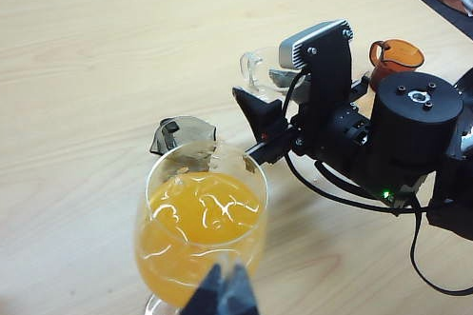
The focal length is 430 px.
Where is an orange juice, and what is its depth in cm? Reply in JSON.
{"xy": [205, 222], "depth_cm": 24.7}
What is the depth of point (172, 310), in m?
0.37
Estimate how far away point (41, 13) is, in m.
0.60
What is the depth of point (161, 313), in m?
0.36
